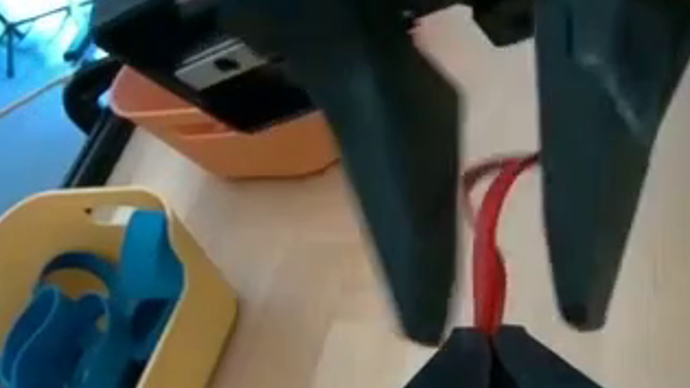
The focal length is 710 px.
Relative to the camera, is the spot at pixel (634, 40) nearer than the spot at pixel (312, 220)? yes
What's the camera depth reading for the spot at pixel (544, 307) in mm? 310 mm
Compared to the spot at pixel (660, 255), how much farther from the lens is the spot at pixel (353, 275) in mm? 80 mm
What's the distance to the spot at pixel (12, 345) from the camera position in mm? 382 mm
Give me the range from the camera to the spot at pixel (44, 259). Use mm. 435 mm
